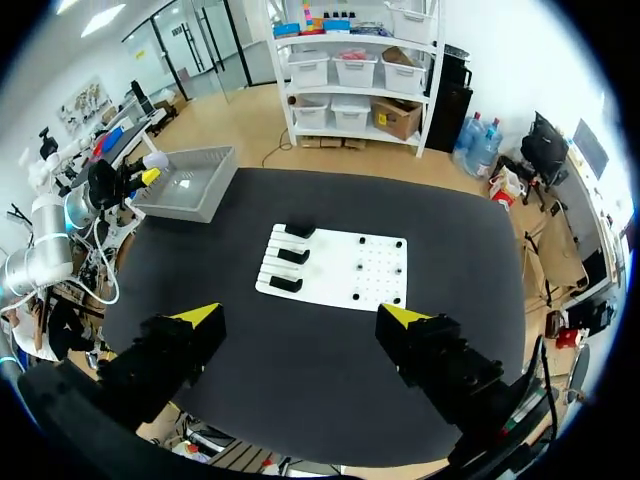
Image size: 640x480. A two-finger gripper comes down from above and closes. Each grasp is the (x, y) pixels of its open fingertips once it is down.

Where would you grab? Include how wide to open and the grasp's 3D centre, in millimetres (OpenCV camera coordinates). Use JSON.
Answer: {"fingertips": [[297, 246], [304, 223]], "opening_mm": 56, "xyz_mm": [-14, 3, 450]}

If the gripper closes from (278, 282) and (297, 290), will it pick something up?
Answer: No

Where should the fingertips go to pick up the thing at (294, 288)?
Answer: [[285, 296], [290, 276]]

